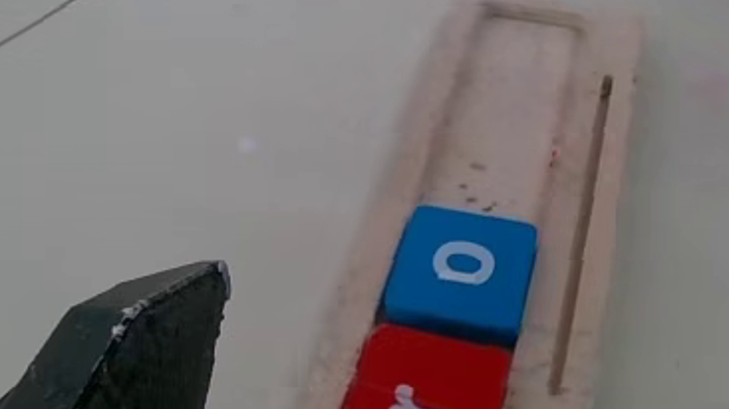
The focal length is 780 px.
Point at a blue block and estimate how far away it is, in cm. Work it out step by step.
Location: (457, 282)
Endpoints: (396, 260), (529, 287)
Size in the image = √((529 − 396)² + (287 − 260)²) = 136 px
True size ≈ 3.0 cm
Depth = focal length × true size ÷ size in the image = 780 × 3.0 ÷ 136 = 17.2 cm
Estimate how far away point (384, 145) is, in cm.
19.8
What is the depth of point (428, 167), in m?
0.194
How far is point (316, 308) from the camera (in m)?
0.168
